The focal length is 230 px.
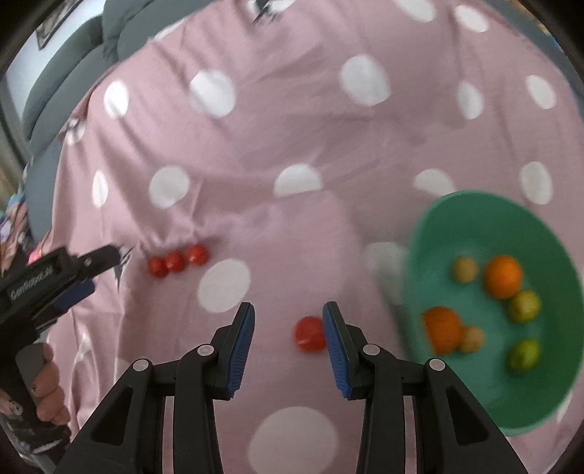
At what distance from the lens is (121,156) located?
27.0 centimetres

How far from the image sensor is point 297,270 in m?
0.234

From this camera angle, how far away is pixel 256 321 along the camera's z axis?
211mm

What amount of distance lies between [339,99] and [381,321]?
256 millimetres

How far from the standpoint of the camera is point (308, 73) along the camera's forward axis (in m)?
0.211

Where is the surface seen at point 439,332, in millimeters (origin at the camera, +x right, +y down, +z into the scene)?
(107, 60, 128)

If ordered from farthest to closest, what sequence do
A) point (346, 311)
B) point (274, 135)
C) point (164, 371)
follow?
point (274, 135), point (346, 311), point (164, 371)

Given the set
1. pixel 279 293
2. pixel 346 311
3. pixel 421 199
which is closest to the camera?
pixel 346 311

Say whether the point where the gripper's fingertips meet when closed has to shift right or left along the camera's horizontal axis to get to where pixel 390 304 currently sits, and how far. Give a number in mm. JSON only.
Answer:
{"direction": "right", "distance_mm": 77}

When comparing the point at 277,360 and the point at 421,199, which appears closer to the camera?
the point at 277,360

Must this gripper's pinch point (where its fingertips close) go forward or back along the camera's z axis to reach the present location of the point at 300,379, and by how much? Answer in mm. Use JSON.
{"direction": "forward", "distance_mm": 35}

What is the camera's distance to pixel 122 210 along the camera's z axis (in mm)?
290

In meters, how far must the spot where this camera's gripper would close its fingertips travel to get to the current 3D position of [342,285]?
0.086

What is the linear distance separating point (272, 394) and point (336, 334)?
0.379 feet

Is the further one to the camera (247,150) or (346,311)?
(247,150)

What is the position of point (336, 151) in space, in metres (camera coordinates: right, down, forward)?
(0.063, -0.135, 0.283)

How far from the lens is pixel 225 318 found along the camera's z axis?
0.219 meters

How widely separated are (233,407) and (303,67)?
1.206ft

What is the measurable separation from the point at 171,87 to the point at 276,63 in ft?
0.488

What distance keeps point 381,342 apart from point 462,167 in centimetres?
29.4

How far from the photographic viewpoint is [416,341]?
0.097m

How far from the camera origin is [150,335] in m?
0.219

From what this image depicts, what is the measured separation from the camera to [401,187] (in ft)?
0.897

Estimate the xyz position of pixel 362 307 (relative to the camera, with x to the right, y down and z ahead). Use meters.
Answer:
(0.059, 0.047, 0.173)

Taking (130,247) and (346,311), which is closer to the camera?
(346,311)

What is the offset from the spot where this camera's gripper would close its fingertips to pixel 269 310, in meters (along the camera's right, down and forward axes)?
(-0.022, 0.023, 0.085)

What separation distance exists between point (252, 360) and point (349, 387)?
14.3cm
